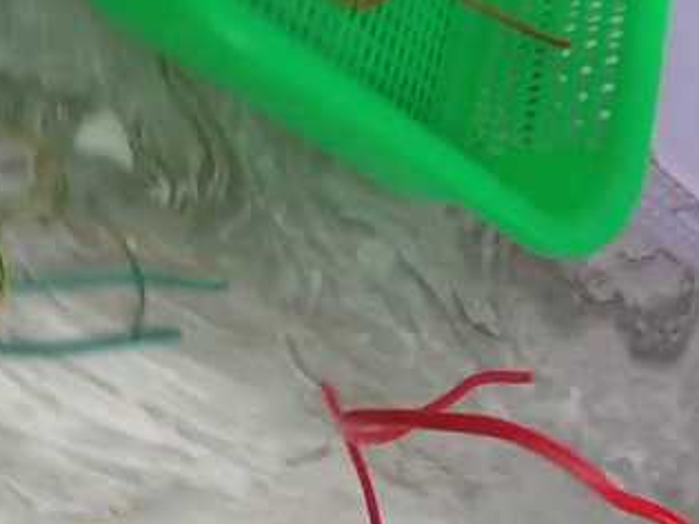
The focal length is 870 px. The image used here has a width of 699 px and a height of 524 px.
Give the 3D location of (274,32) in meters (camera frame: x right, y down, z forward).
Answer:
(-0.020, -0.062, 0.239)

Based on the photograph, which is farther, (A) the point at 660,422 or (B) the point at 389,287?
(A) the point at 660,422

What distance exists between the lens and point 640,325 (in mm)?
546

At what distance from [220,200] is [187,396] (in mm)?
74

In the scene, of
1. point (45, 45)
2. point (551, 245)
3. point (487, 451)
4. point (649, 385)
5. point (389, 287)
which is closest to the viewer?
point (45, 45)

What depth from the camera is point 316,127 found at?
323 mm

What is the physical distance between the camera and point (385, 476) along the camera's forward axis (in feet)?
1.272

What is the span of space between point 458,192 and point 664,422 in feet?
1.126

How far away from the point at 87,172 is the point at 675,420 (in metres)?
0.426

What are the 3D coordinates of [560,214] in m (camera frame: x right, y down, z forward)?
(0.085, -0.019, 0.346)

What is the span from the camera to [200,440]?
1.074 ft

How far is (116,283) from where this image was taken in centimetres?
30.9

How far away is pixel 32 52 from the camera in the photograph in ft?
0.967

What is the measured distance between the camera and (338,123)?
0.262m

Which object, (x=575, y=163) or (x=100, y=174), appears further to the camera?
(x=575, y=163)

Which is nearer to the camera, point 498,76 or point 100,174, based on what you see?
point 100,174

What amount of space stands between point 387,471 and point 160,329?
12.9 centimetres

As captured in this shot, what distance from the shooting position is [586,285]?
0.506 m

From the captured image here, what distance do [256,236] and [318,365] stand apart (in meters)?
0.060

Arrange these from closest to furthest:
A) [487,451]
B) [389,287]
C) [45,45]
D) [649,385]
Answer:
1. [45,45]
2. [389,287]
3. [487,451]
4. [649,385]

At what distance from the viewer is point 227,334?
1.108 ft

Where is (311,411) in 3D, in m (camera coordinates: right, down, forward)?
(-0.015, 0.061, 0.363)

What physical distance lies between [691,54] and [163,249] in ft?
1.509
